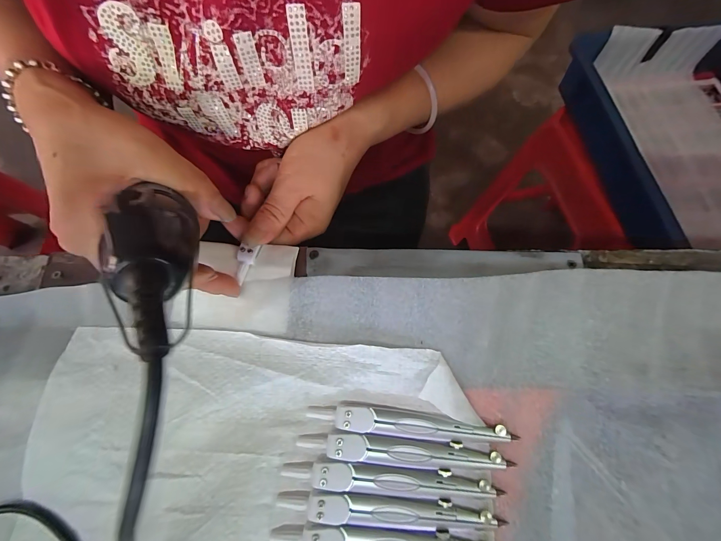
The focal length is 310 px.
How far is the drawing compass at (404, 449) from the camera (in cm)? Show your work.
Edges: (296, 442), (513, 464)
Real span ≈ 13.3 cm
Span in pixels = sqrt((513 - 296)^2 + (464 - 442)^2) = 218 px
Depth = focal length * real span / span in pixels = 310 * 13.3 / 218 = 18.9 cm
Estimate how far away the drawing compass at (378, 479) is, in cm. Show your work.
Edges: (281, 473), (500, 490)
Real span ≈ 13.0 cm
Span in pixels = sqrt((500 - 281)^2 + (490 - 473)^2) = 220 px
Depth = focal length * real span / span in pixels = 310 * 13.0 / 220 = 18.3 cm
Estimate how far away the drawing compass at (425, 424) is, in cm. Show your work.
Edges: (306, 409), (517, 438)
Real span ≈ 13.2 cm
Span in pixels = sqrt((517 - 306)^2 + (438 - 409)^2) = 213 px
Depth = focal length * real span / span in pixels = 310 * 13.2 / 213 = 19.2 cm
